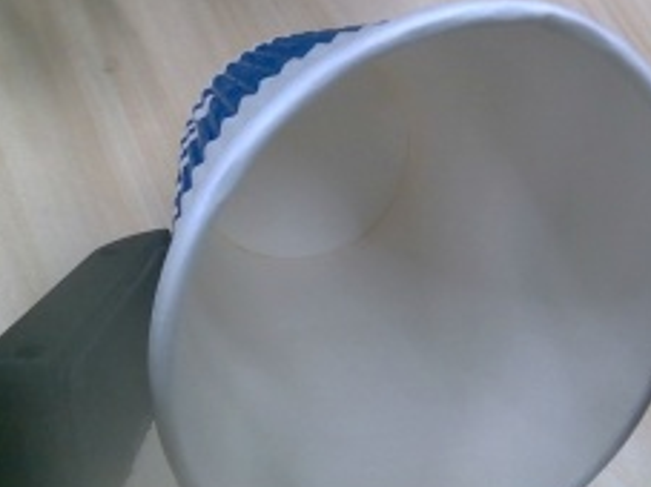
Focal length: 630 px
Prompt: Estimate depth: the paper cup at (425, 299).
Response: About 5.5 in.

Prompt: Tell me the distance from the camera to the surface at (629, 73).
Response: About 2.9 in.

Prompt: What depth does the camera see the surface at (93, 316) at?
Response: About 2.8 in.

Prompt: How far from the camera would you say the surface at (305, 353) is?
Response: About 5.0 in.

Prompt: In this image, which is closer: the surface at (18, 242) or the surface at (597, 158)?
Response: The surface at (597, 158).

